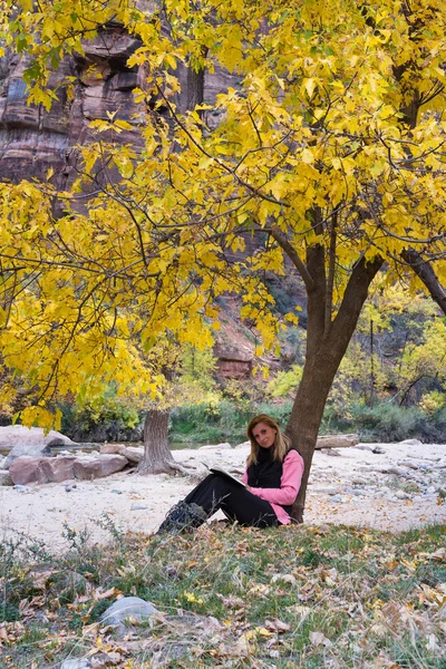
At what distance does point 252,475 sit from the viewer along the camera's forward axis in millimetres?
5250

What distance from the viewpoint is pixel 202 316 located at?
4.72 m

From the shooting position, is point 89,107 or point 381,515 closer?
point 381,515

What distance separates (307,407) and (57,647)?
3.37 m

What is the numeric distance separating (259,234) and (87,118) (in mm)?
11992

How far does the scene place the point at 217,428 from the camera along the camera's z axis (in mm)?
24938

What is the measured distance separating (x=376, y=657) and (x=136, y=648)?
34.1 inches

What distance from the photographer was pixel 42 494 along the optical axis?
1016 centimetres

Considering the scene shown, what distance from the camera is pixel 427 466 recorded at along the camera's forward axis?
14586mm

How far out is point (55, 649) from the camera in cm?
236

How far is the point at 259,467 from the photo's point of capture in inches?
207

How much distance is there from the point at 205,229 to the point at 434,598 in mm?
2724

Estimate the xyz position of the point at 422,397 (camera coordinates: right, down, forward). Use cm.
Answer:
(858, 272, 2705)

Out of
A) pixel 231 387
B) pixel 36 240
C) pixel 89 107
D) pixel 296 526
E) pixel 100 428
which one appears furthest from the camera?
pixel 89 107

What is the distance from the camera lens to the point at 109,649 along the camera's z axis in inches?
90.7

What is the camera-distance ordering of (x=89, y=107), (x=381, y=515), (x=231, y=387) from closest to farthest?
(x=381, y=515) → (x=231, y=387) → (x=89, y=107)

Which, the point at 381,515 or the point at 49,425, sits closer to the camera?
the point at 49,425

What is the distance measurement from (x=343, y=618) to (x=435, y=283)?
3.22 meters

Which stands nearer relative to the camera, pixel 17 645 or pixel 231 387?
pixel 17 645

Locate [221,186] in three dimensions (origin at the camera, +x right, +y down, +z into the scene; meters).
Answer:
(-0.01, -0.91, 3.85)

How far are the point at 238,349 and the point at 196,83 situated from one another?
2441cm

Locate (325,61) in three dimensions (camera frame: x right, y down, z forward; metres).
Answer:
(0.46, -1.24, 2.85)

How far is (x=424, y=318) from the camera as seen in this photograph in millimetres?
30984
